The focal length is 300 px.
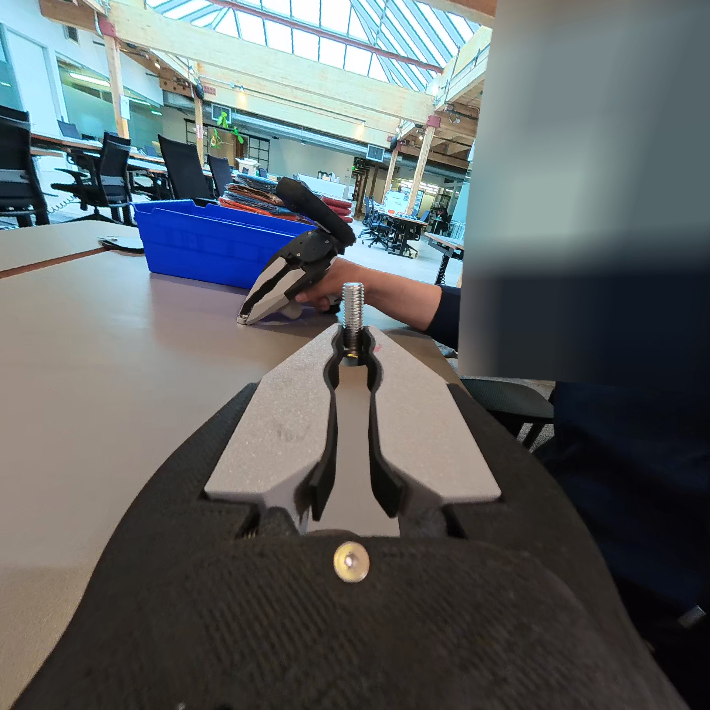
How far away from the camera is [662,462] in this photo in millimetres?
226

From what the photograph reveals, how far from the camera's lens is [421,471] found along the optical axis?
0.226 ft

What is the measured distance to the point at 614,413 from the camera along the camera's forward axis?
269 mm

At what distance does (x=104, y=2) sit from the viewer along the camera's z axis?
490.4cm

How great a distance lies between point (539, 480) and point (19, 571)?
21.4 cm

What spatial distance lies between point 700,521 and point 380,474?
27.5 centimetres

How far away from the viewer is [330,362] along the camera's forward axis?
105 millimetres

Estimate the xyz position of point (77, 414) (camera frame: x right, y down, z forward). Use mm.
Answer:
(-199, 43, 213)

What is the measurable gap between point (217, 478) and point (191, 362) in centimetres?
26.4

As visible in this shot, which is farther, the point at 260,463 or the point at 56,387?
the point at 56,387

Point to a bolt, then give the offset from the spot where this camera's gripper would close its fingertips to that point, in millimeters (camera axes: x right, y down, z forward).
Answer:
(353, 303), offset (0, -8, -19)

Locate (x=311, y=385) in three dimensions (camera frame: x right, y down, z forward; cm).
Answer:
(-1.4, 1.0, 9.5)

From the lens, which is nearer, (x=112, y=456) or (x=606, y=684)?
(x=606, y=684)

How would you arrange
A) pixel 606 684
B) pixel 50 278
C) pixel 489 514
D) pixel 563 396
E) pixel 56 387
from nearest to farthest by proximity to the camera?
pixel 606 684 → pixel 489 514 → pixel 56 387 → pixel 563 396 → pixel 50 278

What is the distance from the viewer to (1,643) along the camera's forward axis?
0.374ft

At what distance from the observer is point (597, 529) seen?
9.80 inches

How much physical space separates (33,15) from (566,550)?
8887mm

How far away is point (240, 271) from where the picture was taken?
19.47 inches

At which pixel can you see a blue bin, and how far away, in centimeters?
[199,238], 46.2 centimeters
